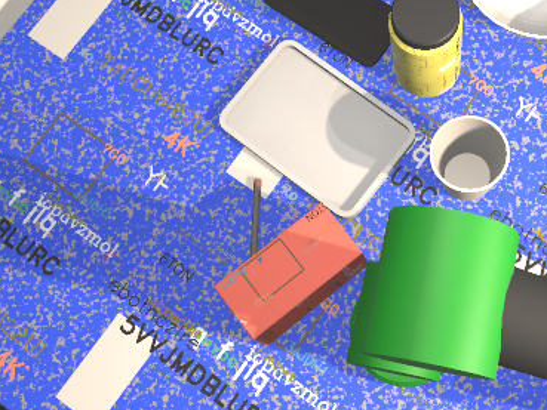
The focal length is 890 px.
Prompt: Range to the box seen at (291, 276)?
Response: Approximately 85.4 cm

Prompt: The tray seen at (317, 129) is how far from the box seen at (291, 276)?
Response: Approximately 18.4 cm

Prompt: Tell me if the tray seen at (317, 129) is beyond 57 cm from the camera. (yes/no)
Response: Yes

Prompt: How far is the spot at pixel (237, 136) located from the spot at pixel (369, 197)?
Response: Approximately 15.6 cm

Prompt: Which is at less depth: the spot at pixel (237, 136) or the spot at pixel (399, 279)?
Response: The spot at pixel (399, 279)

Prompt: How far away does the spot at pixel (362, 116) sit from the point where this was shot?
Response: Approximately 95.2 cm

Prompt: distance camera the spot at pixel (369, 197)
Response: Approximately 92.7 cm

